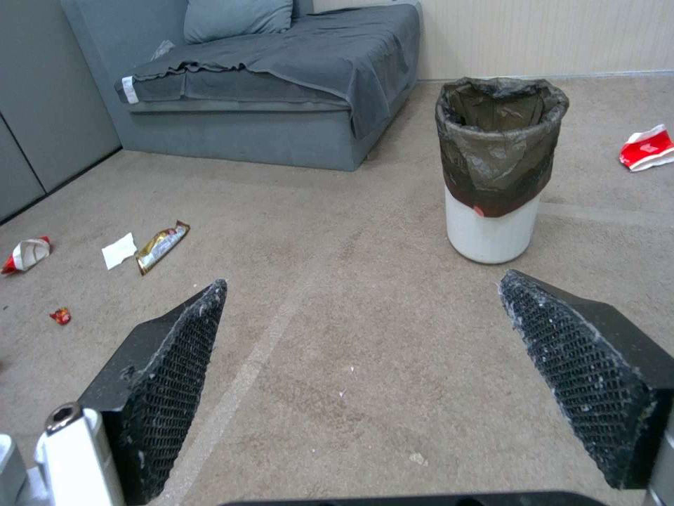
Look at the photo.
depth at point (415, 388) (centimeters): 60.4
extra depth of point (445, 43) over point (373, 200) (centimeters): 53.7
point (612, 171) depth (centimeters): 96.0
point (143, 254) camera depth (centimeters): 96.8
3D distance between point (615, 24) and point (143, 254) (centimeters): 177.2
